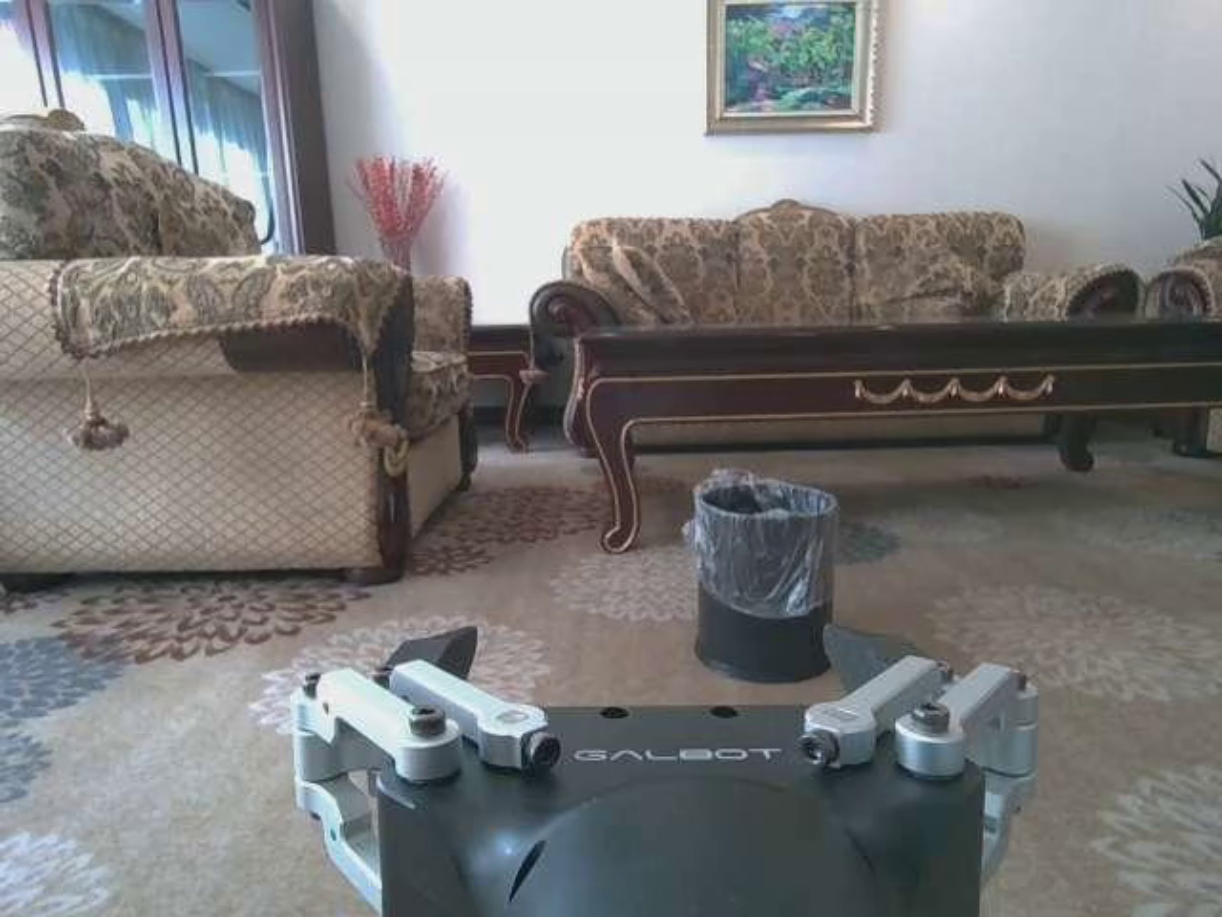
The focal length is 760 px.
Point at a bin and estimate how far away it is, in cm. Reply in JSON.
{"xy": [764, 575], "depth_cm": 109.6}
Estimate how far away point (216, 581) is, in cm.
159.9
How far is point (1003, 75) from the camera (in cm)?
343.4
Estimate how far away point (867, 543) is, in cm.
176.8
